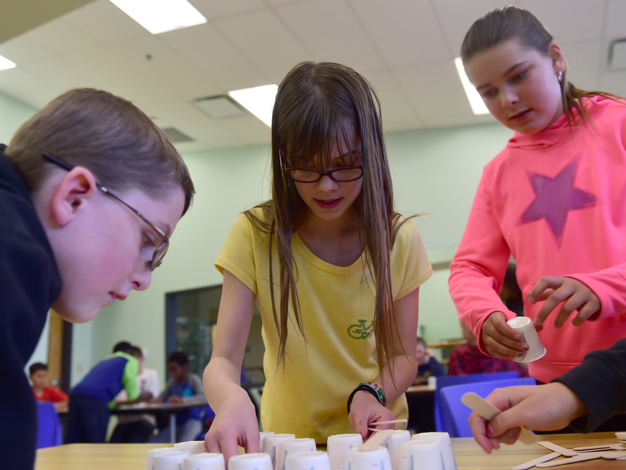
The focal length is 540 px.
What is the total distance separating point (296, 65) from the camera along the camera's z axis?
122 cm

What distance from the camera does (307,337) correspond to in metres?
1.23

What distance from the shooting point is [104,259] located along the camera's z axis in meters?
0.68

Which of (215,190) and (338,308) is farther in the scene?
(215,190)

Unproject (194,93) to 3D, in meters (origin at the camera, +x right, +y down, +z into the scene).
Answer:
(-1.12, -1.34, 5.12)

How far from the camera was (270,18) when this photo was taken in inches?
156

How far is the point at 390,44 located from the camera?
14.1 feet

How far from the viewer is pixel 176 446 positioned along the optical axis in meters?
0.85

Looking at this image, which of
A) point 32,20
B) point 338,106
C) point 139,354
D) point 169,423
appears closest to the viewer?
point 338,106

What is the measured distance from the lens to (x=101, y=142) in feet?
2.28

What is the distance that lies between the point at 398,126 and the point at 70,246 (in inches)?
225

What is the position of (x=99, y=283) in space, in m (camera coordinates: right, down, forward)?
(-0.27, 0.06, 0.69)

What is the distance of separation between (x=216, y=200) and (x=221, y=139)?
2.97 ft

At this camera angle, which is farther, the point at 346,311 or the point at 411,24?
the point at 411,24

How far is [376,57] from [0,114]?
3.61 meters

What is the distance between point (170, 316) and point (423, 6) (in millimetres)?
4962

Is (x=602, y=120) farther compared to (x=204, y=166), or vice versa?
(x=204, y=166)

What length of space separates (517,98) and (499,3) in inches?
118

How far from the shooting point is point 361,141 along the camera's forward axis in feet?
3.64

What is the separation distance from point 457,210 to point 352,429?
5118mm

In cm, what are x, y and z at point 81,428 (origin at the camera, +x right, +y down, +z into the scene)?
(-173, 144, 404)

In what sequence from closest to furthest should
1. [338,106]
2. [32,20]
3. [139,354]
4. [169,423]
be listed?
[338,106] → [32,20] → [169,423] → [139,354]

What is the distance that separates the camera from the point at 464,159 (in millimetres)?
6045
